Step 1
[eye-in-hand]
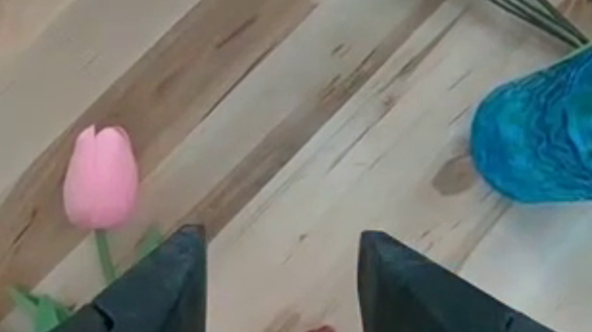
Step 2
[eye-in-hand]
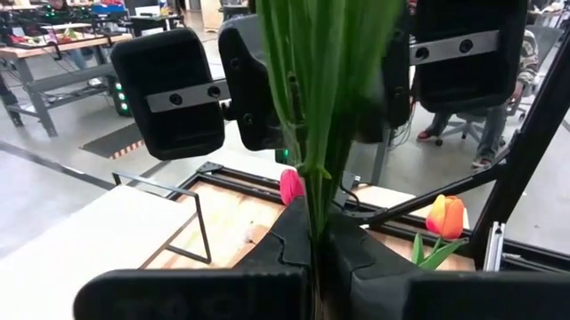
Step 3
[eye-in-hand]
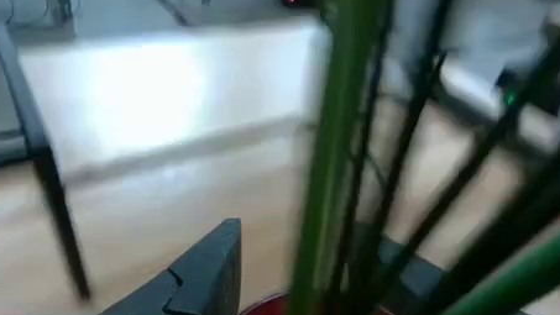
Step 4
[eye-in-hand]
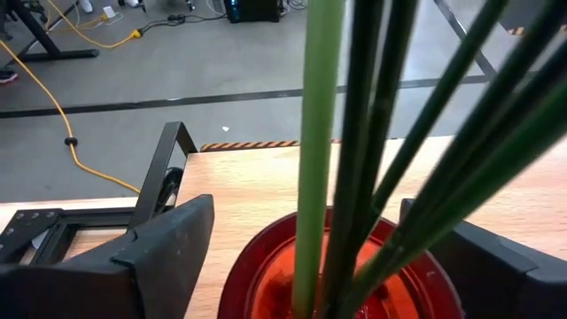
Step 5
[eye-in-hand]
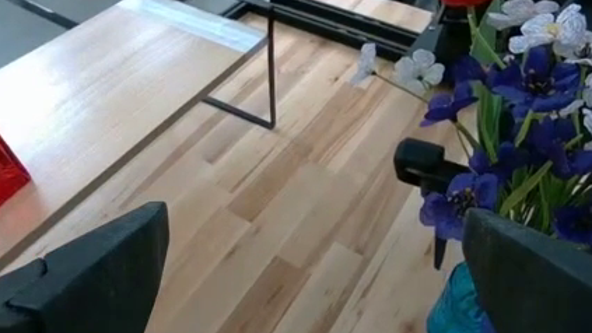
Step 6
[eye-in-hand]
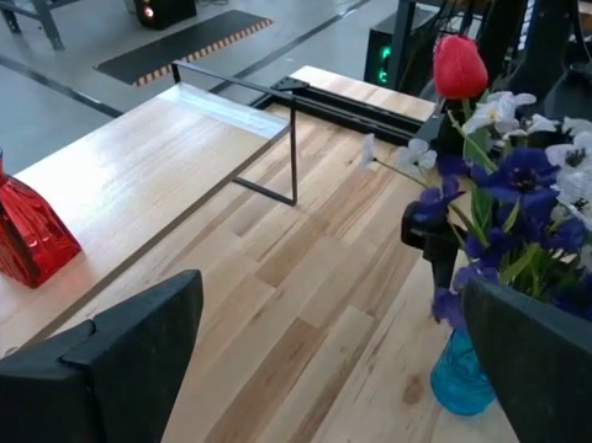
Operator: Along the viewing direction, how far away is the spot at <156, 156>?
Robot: 45.9 cm.
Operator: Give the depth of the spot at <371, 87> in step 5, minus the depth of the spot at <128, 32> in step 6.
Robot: -261.0 cm.
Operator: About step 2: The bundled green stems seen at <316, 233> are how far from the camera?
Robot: 8.3 cm.
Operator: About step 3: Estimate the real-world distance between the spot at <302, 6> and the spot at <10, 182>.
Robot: 353.5 cm.
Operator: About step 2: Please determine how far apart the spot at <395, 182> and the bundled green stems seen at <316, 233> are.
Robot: 239.7 cm.
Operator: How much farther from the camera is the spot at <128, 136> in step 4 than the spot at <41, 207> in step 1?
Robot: 148.8 cm.
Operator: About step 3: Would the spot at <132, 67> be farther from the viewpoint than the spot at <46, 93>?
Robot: Yes.
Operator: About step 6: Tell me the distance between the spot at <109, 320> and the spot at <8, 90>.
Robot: 328.6 cm.
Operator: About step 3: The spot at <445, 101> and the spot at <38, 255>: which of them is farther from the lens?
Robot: The spot at <445, 101>.
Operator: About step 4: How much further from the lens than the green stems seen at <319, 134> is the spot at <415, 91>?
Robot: 169.1 cm.
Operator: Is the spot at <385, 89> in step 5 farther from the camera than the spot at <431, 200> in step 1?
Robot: Yes.
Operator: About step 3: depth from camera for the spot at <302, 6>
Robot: 365.7 cm.
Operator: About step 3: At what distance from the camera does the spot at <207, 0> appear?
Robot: 348.0 cm.
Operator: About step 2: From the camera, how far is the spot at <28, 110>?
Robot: 294.0 cm.
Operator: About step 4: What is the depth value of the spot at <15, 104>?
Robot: 213.0 cm.
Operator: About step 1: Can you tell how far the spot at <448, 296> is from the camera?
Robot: 8.2 cm.
